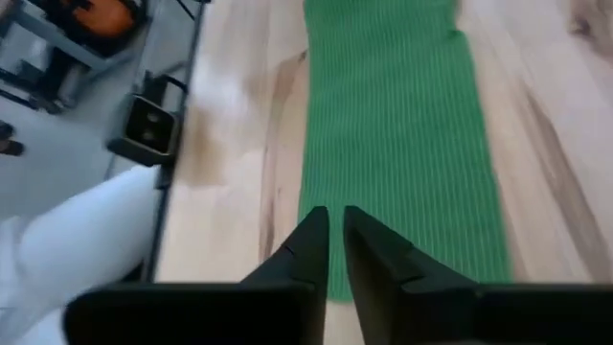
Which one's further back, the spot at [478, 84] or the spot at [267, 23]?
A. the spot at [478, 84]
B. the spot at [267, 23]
B. the spot at [267, 23]
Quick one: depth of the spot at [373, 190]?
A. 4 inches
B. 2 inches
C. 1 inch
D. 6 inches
D. 6 inches
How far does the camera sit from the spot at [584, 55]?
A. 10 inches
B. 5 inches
B. 5 inches
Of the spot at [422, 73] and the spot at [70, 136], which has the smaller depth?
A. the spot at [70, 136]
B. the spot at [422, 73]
B. the spot at [422, 73]
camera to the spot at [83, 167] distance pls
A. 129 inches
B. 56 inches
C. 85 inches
C. 85 inches
